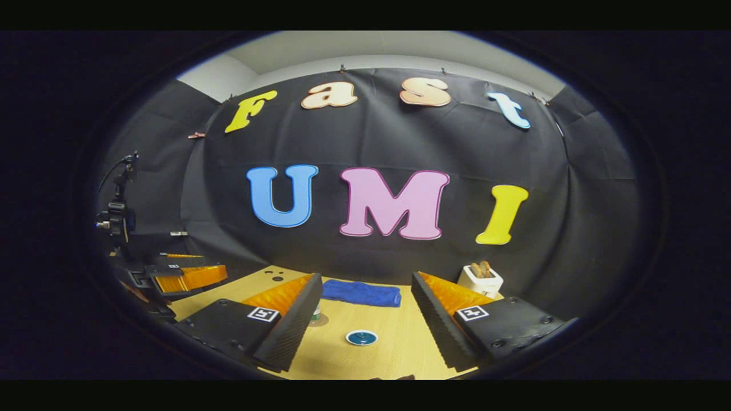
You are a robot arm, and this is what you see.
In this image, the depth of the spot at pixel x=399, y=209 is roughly 60.2 centimetres.
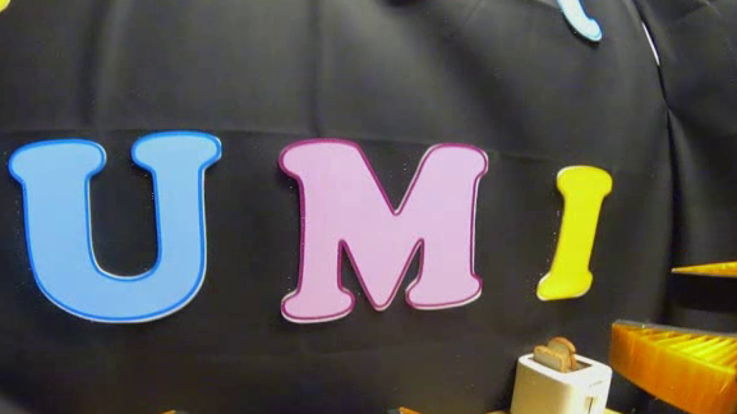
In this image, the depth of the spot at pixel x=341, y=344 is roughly 66.4 centimetres.
